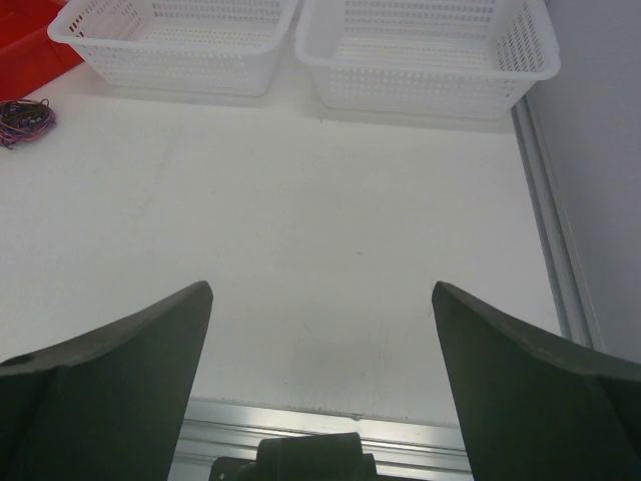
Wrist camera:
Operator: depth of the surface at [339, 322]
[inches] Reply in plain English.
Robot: The distance from the camera to the surface at [339, 322] is 16.8 in.
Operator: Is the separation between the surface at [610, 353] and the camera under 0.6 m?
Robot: Yes
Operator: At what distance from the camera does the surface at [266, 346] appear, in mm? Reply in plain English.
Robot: The distance from the camera to the surface at [266, 346] is 415 mm.
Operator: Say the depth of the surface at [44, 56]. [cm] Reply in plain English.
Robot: The distance between the lens and the surface at [44, 56] is 63.7 cm.
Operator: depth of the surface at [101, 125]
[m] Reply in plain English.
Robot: The camera sees the surface at [101, 125] at a depth of 0.604 m.
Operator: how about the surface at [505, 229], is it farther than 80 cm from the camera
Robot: No
